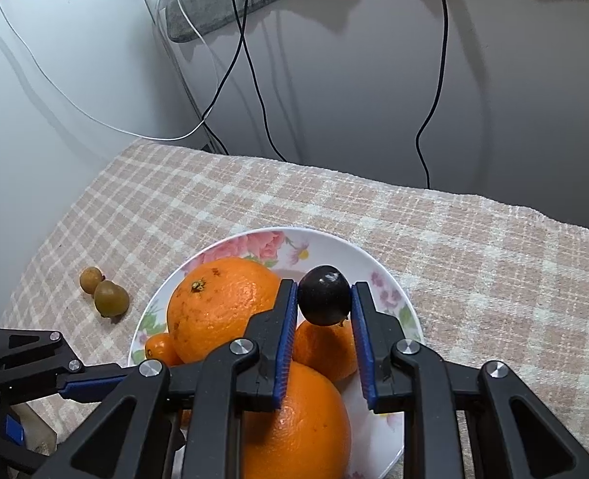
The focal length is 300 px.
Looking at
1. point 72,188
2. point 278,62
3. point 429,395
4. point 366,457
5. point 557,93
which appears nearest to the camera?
point 429,395

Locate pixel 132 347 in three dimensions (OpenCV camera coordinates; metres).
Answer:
(-0.110, 0.074, 0.170)

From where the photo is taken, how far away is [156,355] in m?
0.153

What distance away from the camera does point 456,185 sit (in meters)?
0.367

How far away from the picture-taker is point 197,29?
14.56 inches

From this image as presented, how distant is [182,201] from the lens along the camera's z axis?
0.988ft

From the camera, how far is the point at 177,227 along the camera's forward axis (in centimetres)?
28.0

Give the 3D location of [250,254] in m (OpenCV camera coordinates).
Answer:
(-0.030, 0.010, 0.199)

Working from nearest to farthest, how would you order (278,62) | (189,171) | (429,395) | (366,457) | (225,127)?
(429,395)
(366,457)
(189,171)
(278,62)
(225,127)

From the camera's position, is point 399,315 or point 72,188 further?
point 72,188

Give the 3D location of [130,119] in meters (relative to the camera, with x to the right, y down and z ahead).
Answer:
(-0.307, -0.212, 0.457)

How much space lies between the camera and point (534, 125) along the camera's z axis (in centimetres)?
23.2

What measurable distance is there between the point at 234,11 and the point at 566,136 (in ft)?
1.477

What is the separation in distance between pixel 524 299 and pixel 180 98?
0.630 m

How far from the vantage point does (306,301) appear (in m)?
0.116

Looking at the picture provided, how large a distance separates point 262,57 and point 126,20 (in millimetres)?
283

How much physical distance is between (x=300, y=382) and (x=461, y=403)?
2.40 inches

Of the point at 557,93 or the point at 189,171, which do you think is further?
the point at 189,171

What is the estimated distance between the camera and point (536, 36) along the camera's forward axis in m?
0.158

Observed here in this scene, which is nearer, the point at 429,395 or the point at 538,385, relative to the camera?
the point at 429,395

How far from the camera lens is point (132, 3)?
0.347m

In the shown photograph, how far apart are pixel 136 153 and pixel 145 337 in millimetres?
350

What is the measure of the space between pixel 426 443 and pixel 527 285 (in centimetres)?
16.3
